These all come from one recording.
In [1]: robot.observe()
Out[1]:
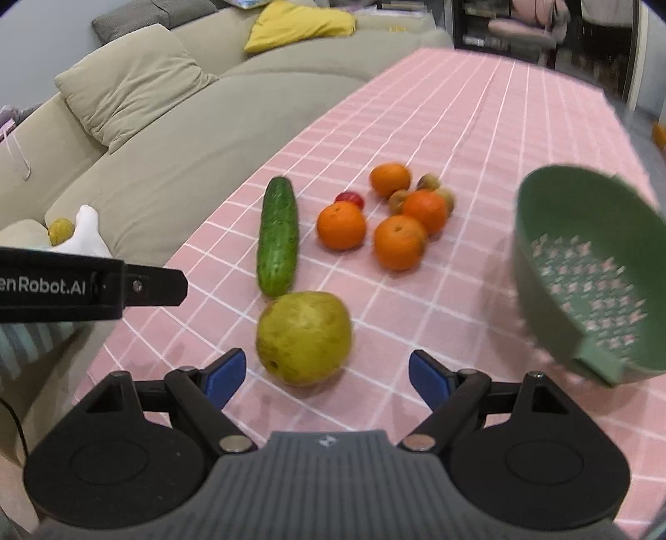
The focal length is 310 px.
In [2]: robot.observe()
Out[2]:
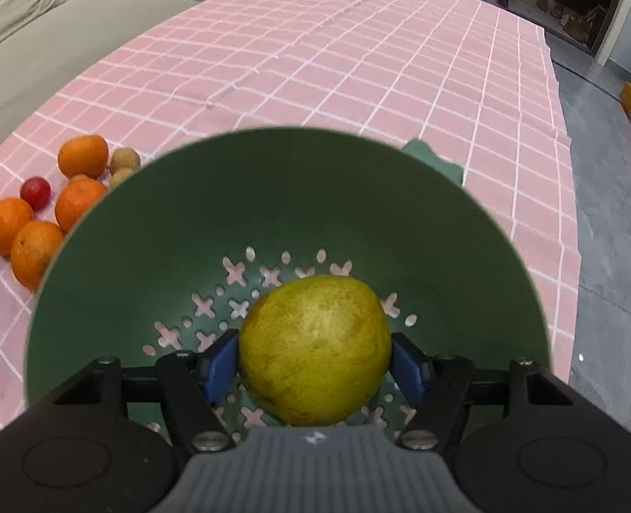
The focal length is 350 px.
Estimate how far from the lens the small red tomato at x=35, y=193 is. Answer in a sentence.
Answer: It's about 0.209 metres away.
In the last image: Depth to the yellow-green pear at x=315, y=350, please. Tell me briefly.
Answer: Roughly 0.105 metres.
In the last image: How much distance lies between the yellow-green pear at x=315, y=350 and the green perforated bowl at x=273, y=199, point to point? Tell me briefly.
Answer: Looks like 0.095 metres.
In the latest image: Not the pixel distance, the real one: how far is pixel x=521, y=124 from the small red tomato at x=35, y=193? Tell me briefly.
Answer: Approximately 0.454 metres.
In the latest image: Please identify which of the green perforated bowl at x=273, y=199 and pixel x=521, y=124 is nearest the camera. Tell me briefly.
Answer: Should be the green perforated bowl at x=273, y=199.
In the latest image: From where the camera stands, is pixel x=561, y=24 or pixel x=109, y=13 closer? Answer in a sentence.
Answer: That's pixel x=109, y=13.
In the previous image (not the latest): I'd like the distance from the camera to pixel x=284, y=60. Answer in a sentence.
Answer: The camera is 0.778 metres from pixel x=284, y=60.
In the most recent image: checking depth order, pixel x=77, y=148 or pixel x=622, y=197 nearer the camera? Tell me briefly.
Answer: Looks like pixel x=77, y=148.
